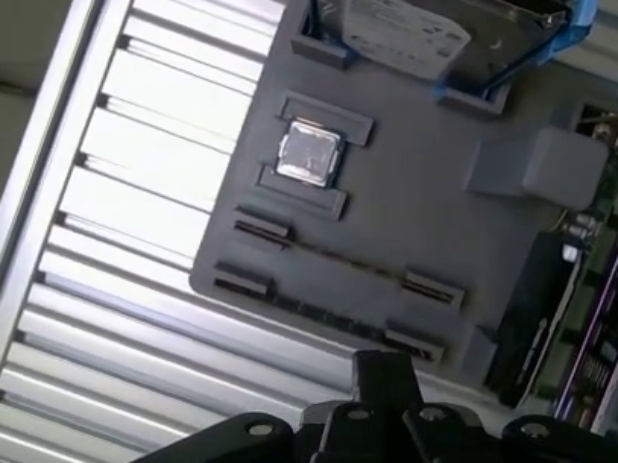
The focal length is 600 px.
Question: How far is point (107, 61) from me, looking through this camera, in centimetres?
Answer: about 37.4 cm

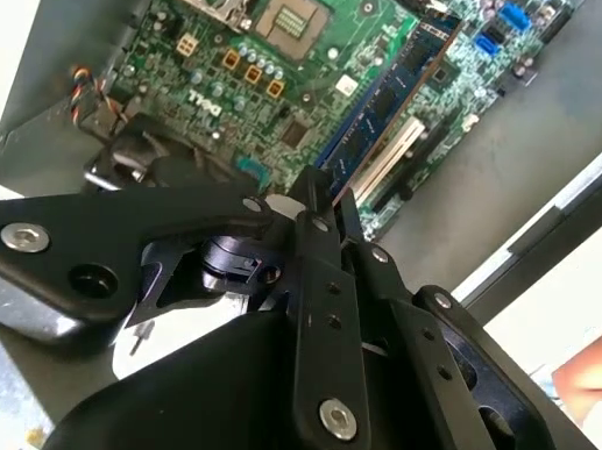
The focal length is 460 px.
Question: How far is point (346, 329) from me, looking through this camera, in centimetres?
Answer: about 8.1 cm

